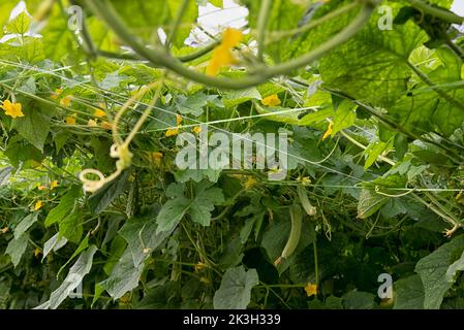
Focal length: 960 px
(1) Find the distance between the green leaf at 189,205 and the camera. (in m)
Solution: 2.066 metres
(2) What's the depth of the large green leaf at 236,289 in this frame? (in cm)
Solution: 216.2 centimetres
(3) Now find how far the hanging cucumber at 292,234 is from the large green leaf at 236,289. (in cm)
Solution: 17.9 centimetres
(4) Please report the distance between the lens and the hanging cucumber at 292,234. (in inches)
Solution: 85.2 inches
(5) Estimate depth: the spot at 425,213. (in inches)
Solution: 84.1 inches
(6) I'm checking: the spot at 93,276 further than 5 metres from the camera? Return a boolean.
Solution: False
